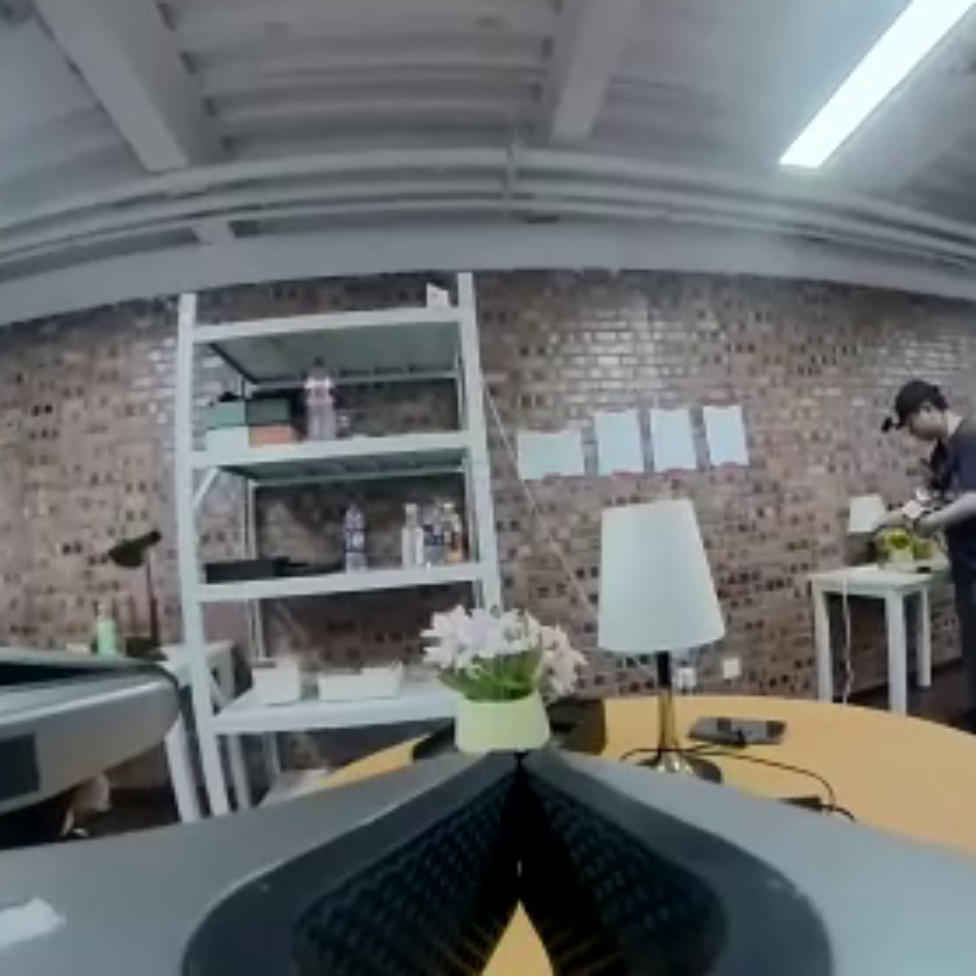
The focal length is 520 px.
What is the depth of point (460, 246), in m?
2.349
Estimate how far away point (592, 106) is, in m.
1.726
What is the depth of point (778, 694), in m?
2.348
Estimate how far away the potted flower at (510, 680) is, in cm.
70.8
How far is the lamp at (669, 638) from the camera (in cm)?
60.7
